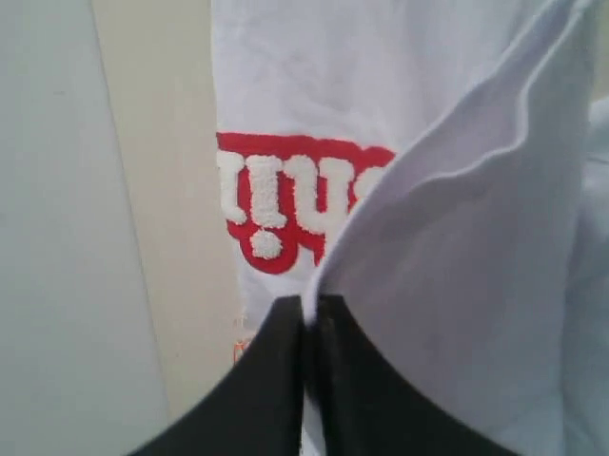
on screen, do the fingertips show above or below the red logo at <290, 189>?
below
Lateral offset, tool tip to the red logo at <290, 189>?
left 0.9 centimetres
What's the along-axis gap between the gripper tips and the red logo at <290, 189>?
15.4 centimetres
